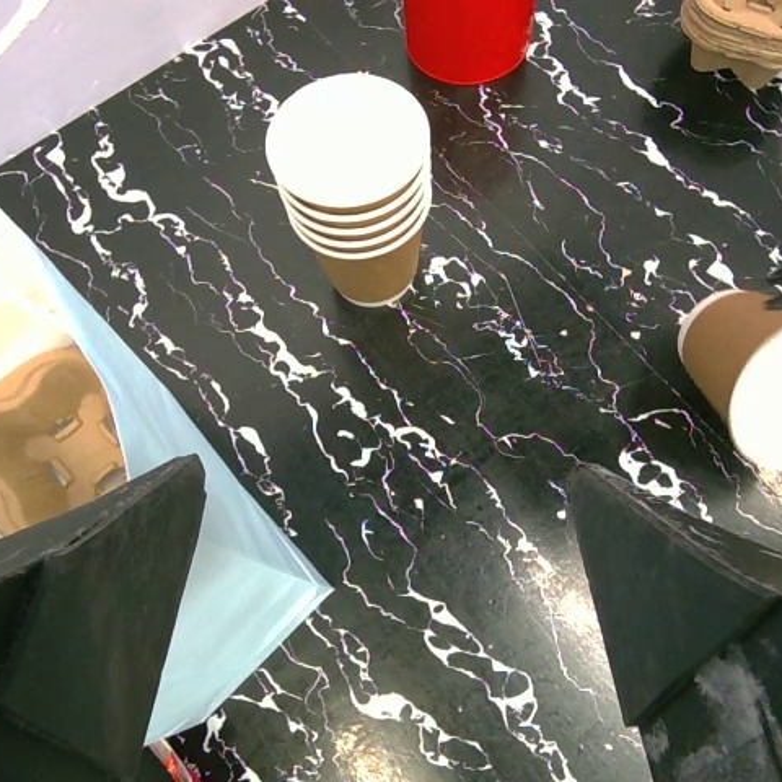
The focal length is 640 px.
To line up with the top cup @ (349, 139), the gripper should sidestep left.
To avoid the red cup @ (465, 41), the gripper should sidestep left.
